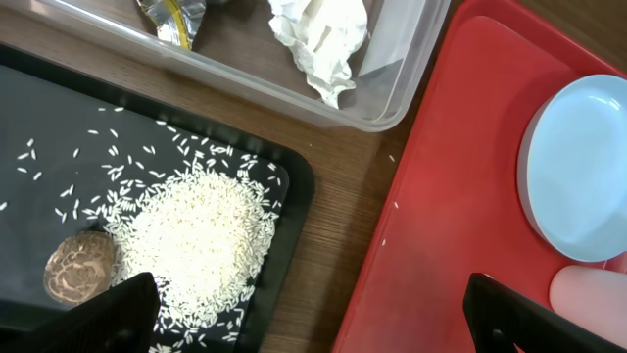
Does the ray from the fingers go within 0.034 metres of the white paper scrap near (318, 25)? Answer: No.
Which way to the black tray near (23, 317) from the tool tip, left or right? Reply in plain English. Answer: To bring the tool in line with the black tray near (23, 317), nudge it left.
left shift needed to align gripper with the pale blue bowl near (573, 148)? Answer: No.
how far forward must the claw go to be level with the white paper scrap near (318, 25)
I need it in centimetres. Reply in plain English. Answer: In the pointing direction, the distance still to close between the jaws and the white paper scrap near (318, 25) is 17.1 centimetres.
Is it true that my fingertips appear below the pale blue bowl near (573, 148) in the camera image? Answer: Yes.
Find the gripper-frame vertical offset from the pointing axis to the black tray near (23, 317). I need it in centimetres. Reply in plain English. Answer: For the arm to point straight at the black tray near (23, 317), its up/down shift in the end effector's frame is 10.5 centimetres down.
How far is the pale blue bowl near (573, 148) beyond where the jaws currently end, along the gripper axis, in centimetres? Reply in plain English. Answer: Only counting the approach direction, the pale blue bowl near (573, 148) is forward of the fingertip plane by 23.5 centimetres.
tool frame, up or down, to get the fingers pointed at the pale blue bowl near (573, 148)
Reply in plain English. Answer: To aim directly at the pale blue bowl near (573, 148), the end effector must shift, in its own frame, down.
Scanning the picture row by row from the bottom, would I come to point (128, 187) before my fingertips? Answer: No.
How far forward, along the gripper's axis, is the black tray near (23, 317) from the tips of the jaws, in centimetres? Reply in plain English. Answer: Depth-wise, along the approach, the black tray near (23, 317) lies in front of the fingers by 7.7 centimetres.
